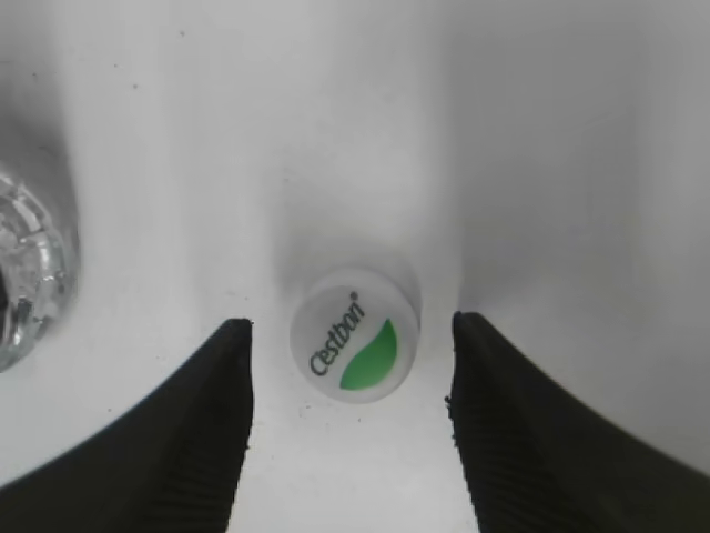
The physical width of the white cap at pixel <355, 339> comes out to 31 millimeters.
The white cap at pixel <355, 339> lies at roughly 128 millimeters from the camera.
